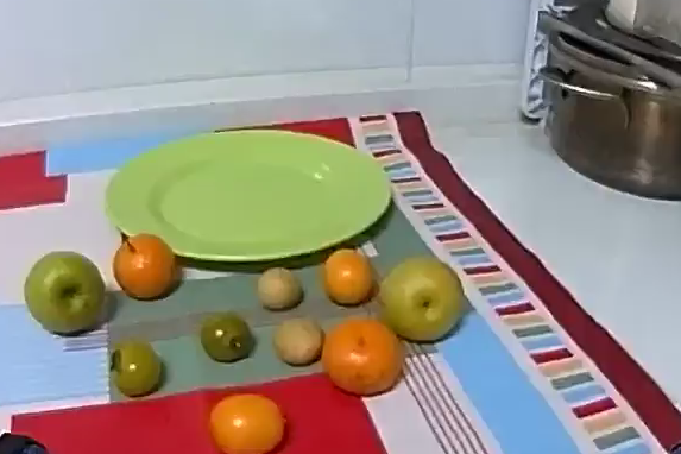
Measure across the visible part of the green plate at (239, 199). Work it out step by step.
Physical span ≈ 21.9 cm
Edge pixels: (106, 196), (390, 196)
Apparent span = 390 − 106 = 284 px
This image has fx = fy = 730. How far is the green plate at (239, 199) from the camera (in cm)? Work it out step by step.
Distance = focal length × physical span / apparent span = 730 × 21.9 / 284 = 56.3 cm
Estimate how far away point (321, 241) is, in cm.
49.3
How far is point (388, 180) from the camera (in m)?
0.623
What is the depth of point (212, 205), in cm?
56.3
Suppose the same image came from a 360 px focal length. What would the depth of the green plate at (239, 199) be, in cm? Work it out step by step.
Distance = focal length × physical span / apparent span = 360 × 21.9 / 284 = 27.8 cm
